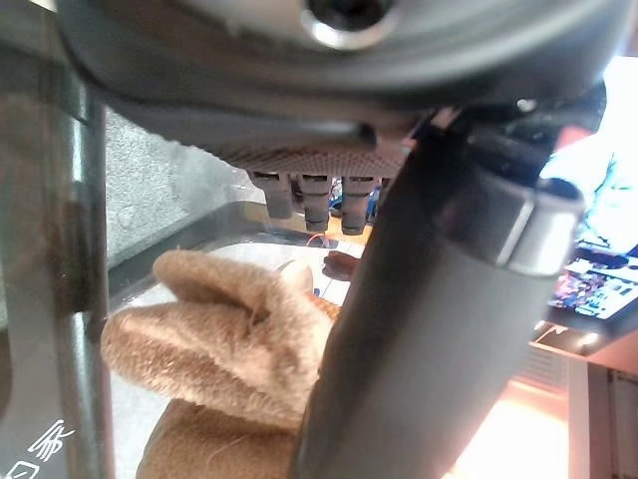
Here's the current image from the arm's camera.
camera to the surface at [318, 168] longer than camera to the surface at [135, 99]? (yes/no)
yes
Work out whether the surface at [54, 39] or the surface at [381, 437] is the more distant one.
the surface at [54, 39]
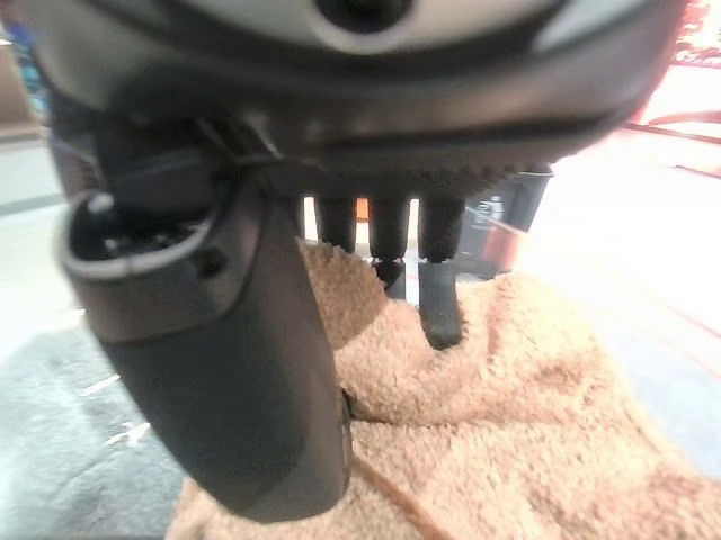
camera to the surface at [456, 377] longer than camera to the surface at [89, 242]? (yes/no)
yes
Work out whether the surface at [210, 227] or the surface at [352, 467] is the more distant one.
the surface at [352, 467]
